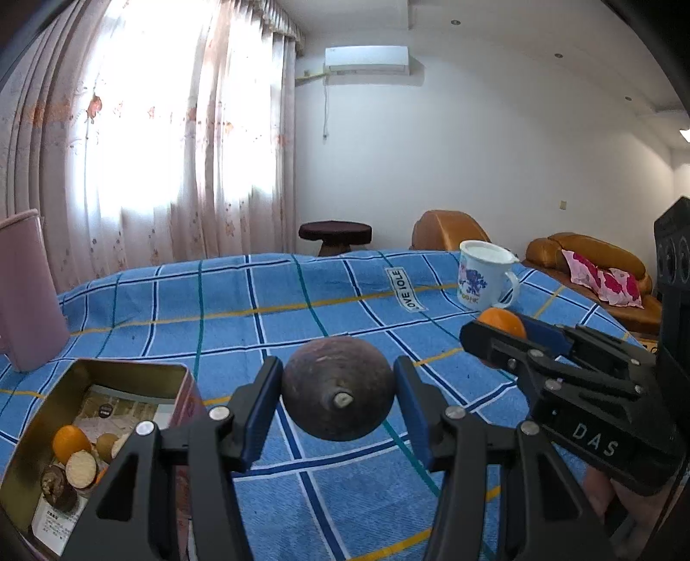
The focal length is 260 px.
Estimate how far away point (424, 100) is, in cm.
187.3
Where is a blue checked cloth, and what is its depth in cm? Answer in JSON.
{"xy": [312, 499], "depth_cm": 13.2}
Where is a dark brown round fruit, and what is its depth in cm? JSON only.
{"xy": [339, 384], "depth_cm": 9.3}
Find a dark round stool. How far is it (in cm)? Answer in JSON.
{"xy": [336, 234], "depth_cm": 201.3}
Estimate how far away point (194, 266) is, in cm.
37.0
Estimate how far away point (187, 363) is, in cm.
24.9
